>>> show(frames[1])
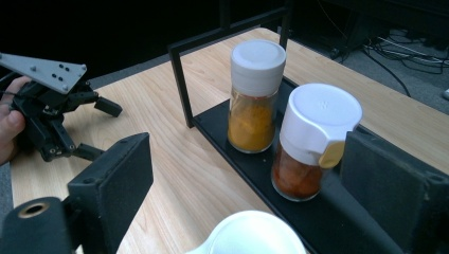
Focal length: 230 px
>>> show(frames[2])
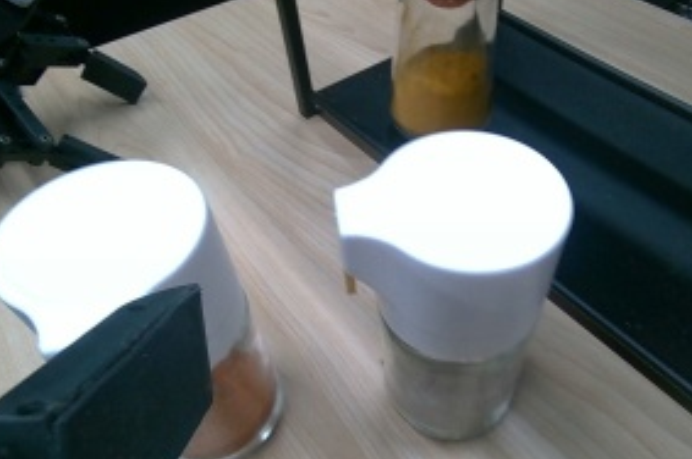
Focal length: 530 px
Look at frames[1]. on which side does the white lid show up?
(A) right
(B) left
(A)

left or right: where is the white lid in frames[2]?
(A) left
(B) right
(A)

